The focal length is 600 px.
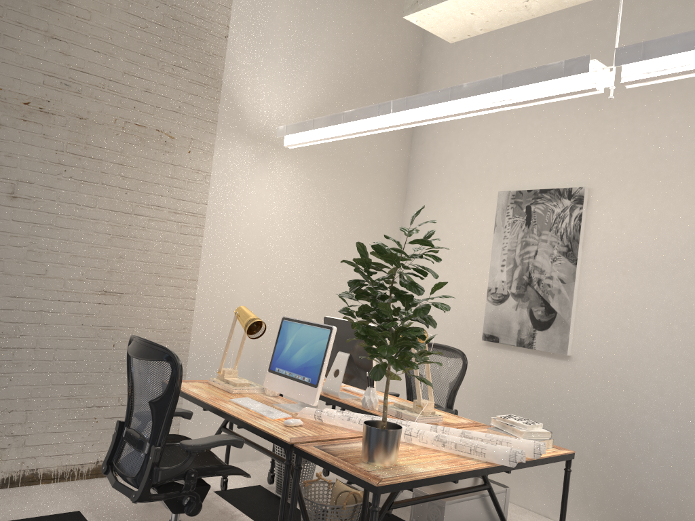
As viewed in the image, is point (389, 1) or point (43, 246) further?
point (389, 1)

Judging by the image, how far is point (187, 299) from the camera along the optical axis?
429 centimetres

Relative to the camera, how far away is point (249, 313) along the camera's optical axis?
11.7ft

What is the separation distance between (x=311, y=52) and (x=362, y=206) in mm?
1340

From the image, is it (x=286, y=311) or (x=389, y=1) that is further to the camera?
(x=389, y=1)

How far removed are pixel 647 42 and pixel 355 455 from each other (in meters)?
2.01

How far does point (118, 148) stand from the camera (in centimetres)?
392

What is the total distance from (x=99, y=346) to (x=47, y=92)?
161 cm

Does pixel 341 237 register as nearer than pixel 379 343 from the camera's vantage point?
No

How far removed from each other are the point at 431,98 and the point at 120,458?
7.75ft

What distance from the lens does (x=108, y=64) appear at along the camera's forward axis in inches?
152

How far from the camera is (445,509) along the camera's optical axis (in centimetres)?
289

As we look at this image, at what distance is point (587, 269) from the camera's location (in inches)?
164

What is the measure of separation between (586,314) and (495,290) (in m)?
0.75

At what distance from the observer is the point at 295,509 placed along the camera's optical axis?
8.37 ft

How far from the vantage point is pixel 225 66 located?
438cm

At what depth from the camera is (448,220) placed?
519 cm

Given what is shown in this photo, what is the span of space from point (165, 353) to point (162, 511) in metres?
1.45

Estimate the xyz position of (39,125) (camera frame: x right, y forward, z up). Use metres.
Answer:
(-1.85, 3.62, 0.87)

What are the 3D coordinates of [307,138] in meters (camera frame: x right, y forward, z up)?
(-0.28, 4.14, 0.90)

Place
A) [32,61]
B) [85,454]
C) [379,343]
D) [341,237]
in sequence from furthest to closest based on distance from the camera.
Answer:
[341,237]
[85,454]
[32,61]
[379,343]

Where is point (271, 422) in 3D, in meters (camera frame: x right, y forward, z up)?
(-0.37, 2.91, -0.74)

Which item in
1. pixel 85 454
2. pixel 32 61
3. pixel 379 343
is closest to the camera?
pixel 379 343
